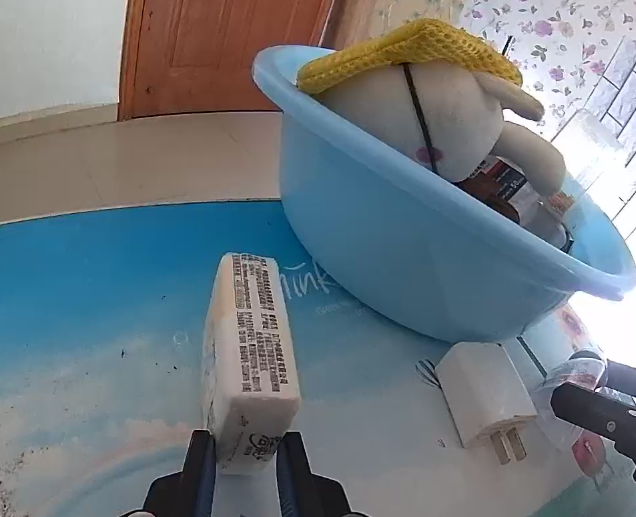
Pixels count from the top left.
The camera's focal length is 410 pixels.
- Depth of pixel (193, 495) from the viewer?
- It's roughly 7.3 centimeters from the lens.
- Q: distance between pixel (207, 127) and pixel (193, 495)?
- Approximately 165.2 centimeters.
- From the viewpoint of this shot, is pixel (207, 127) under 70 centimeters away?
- nope
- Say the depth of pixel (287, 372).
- Around 11.0 centimeters.
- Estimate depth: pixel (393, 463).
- Somewhere near 15.1 centimeters.
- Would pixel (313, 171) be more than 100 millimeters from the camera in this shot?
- yep
